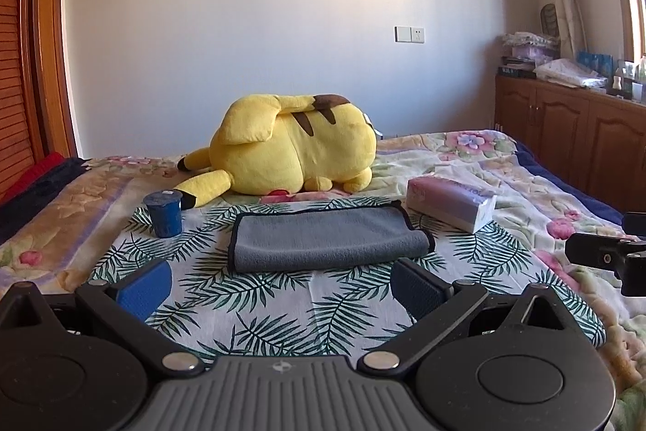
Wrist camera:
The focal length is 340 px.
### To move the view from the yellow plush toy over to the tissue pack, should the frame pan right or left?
right

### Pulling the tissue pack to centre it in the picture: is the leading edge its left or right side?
left

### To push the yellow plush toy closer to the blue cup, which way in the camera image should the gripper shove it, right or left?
left

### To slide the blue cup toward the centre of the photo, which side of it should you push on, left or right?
left

